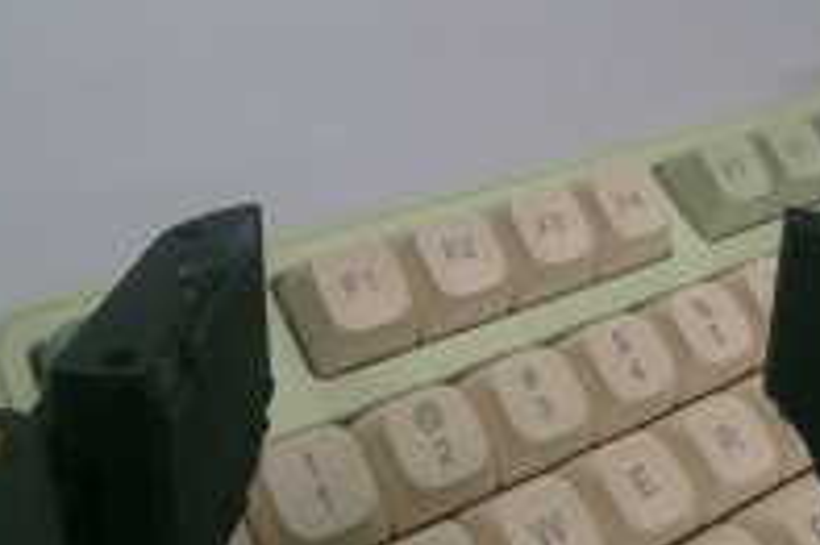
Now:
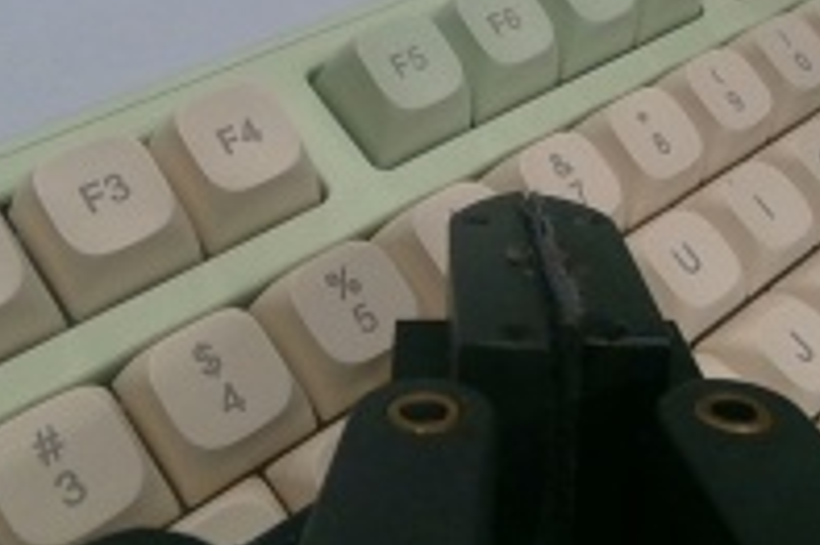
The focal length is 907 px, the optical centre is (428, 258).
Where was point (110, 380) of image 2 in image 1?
[552, 347]
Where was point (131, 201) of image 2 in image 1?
[566, 233]
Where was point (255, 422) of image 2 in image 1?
[653, 389]
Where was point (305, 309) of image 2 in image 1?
[681, 321]
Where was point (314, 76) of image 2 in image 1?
[658, 170]
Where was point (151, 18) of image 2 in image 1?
[491, 119]
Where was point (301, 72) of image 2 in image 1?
[651, 166]
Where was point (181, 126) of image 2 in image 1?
[594, 188]
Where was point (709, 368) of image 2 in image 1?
out of view
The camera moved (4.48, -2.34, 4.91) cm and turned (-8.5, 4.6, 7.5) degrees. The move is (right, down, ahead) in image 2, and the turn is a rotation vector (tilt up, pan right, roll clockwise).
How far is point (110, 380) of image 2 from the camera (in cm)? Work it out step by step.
Same point in image 1: (552, 347)
Lens distortion: small
Corrected for the turn = (552, 347) rotated by (8.5, -4.6, -7.5) degrees = (480, 200)
Parallax in x = 480 - 110 = 370 px
Pixels from centre = 480 - 428 = 52 px
Depth = (focal length * move right - pixels from centre * move ahead) / parallax = (907 * 4.48 - 52 * 4.91) / 370 = (4063.36 - 255.32) / 370 = 3808.04 / 370 = 10.3 cm
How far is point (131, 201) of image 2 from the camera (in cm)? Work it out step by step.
Same point in image 1: (566, 233)
Lens distortion: small
Corrected for the turn = (566, 233) rotated by (8.5, -4.6, -7.5) degrees = (481, 85)
Parallax in x = 481 - 131 = 350 px
Pixels from centre = 481 - 428 = 53 px
Depth = (focal length * move right - pixels from centre * move ahead) / parallax = (907 * 4.48 - 53 * 4.91) / 350 = (4063.36 - 260.23) / 350 = 3803.13 / 350 = 10.9 cm
